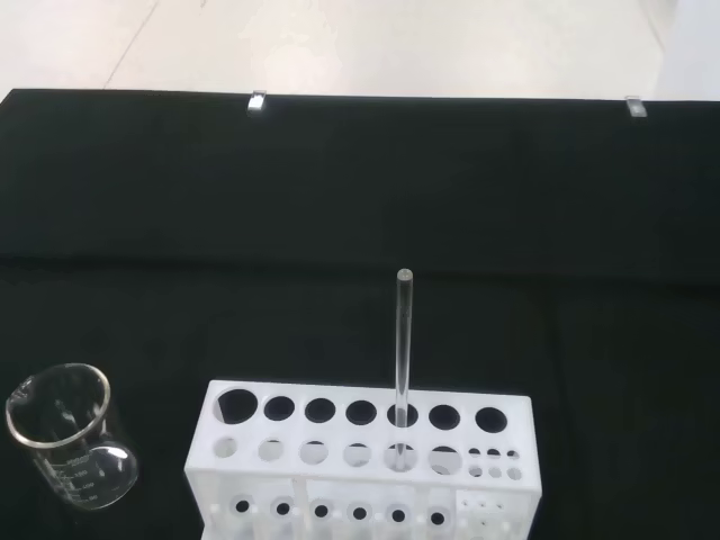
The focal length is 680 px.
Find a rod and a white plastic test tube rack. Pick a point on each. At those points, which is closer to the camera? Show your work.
Rod: at (403, 304), depth ~ 35.3 cm
White plastic test tube rack: at (294, 461), depth ~ 44.5 cm
Depths: 35.3 < 44.5
Closer: rod
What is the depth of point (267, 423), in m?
0.466
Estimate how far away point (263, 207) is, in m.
0.770
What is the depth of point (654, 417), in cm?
56.9
